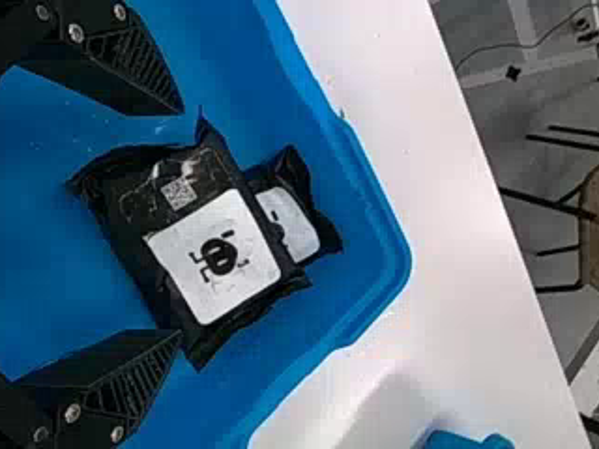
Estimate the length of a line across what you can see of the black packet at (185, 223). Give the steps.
Physical size: about 12.8 cm
Edge pixels: (135, 147), (250, 322)
Apparent size = sqrt((250 - 135)^2 + (322 - 147)^2) = 209 px
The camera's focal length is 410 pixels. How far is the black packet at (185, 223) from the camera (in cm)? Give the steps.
Distance from the camera = focal length * physical size / apparent size = 410 * 12.8 / 209 = 25.1 cm
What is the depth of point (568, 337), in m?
2.14
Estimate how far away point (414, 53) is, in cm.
36.7
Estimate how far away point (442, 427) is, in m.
0.45
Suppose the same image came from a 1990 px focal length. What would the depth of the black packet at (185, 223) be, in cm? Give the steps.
Distance from the camera = focal length * physical size / apparent size = 1990 * 12.8 / 209 = 121.9 cm
